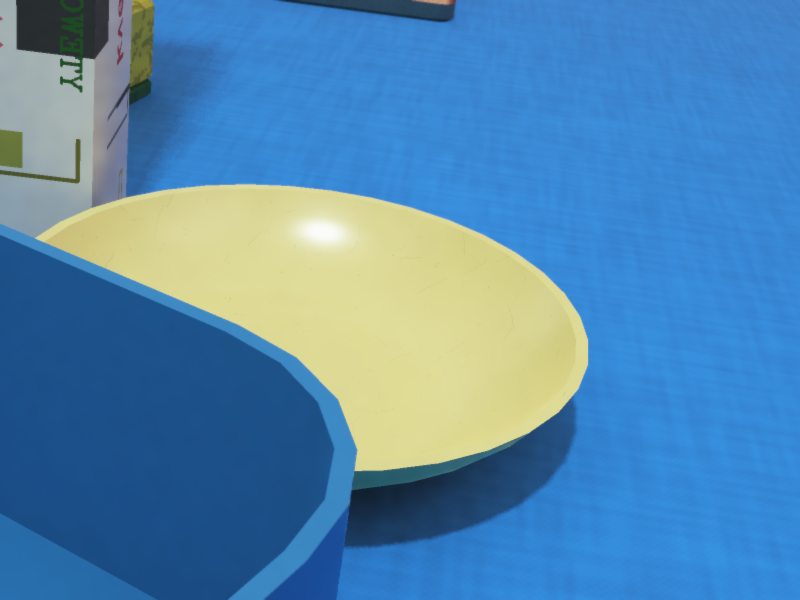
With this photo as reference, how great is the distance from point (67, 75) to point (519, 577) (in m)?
0.171

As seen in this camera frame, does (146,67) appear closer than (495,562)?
No

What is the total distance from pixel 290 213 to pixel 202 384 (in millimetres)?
155

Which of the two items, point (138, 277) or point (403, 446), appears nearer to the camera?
point (403, 446)

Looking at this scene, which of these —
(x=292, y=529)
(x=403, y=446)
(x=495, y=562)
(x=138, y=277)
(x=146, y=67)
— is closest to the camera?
(x=292, y=529)

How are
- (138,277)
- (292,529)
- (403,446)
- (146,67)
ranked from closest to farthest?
(292,529)
(403,446)
(138,277)
(146,67)

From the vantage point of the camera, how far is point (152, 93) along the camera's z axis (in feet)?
1.648

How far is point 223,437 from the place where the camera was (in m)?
0.216

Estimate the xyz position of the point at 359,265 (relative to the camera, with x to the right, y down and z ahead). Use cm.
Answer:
(-1.2, -1.0, 36.0)

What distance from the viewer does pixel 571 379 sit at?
28.9cm

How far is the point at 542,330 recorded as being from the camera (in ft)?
1.058

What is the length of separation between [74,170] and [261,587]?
207 mm

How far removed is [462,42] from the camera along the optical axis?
62.8cm

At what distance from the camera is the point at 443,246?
1.171 ft

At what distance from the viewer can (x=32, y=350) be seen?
234 mm

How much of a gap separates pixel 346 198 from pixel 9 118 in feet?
0.315

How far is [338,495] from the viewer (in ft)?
0.564

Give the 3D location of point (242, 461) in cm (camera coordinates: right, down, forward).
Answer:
(-2.7, 2.8, 21.5)

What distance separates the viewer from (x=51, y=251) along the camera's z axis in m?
0.225

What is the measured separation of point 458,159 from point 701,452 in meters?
0.195

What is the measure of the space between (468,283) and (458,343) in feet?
0.067

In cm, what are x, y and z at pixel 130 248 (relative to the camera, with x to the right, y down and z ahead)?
(-7.3, -1.4, 34.0)
